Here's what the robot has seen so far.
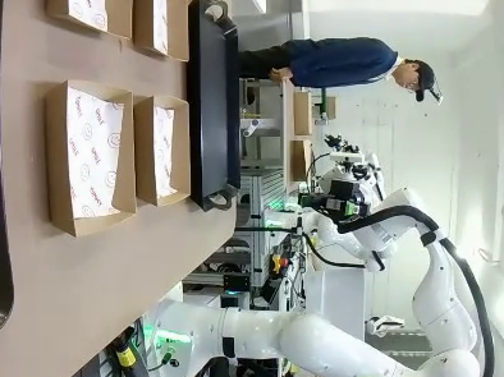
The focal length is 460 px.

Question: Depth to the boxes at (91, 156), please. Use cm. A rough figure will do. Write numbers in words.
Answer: forty-nine centimetres

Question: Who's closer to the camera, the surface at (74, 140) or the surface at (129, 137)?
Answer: the surface at (74, 140)

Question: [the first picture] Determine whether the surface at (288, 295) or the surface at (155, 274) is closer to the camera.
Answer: the surface at (155, 274)

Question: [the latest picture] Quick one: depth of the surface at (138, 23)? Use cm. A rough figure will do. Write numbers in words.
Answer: fifty-seven centimetres

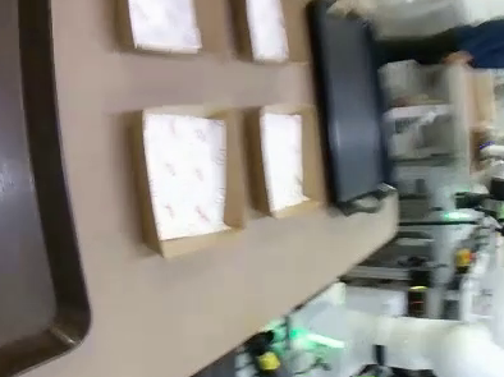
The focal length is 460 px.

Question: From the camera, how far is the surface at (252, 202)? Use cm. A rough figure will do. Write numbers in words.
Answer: sixty-one centimetres

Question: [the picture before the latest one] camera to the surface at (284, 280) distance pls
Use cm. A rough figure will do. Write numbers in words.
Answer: two hundred eighty-seven centimetres

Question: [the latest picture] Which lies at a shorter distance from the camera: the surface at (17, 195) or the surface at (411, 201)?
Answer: the surface at (17, 195)

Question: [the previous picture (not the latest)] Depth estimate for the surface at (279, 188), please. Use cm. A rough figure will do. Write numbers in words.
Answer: two hundred seventy-two centimetres

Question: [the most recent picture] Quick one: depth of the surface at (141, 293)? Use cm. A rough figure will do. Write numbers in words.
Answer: forty-five centimetres

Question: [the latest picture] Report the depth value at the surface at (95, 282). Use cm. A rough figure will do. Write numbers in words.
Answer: forty centimetres

